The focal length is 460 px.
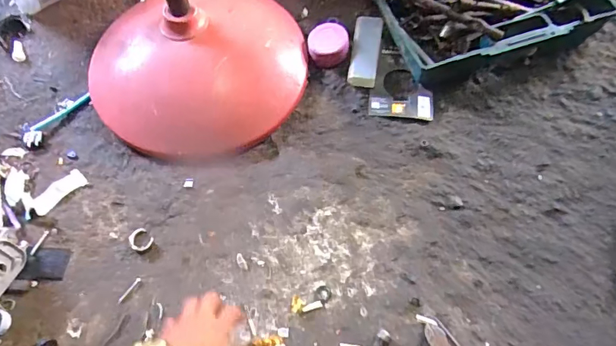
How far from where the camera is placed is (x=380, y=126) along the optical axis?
0.823m

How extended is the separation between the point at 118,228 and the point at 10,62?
410 mm

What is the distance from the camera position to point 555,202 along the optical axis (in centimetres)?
75.6

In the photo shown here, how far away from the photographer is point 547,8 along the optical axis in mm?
815

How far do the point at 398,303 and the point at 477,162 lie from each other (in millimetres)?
285

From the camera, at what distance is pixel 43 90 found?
33.92 inches

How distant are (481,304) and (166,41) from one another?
661 millimetres

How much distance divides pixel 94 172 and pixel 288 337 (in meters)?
0.431

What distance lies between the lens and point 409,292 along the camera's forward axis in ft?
2.290

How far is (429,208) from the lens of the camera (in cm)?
76.0

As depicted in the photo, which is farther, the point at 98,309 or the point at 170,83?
the point at 170,83

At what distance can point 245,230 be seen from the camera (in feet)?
2.440

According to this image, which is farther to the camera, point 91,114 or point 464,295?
point 91,114

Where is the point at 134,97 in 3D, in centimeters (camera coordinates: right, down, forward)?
(-29.1, -12.7, 77.6)

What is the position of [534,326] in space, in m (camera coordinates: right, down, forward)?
(0.331, 0.224, 0.677)

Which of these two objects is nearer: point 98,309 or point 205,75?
point 98,309

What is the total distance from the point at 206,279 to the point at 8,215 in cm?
33.5

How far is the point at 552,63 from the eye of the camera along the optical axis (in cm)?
86.1

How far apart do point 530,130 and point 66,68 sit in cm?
85.8

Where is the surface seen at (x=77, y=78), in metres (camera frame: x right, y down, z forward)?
(-0.436, -0.178, 0.877)

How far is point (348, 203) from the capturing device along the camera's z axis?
0.761m
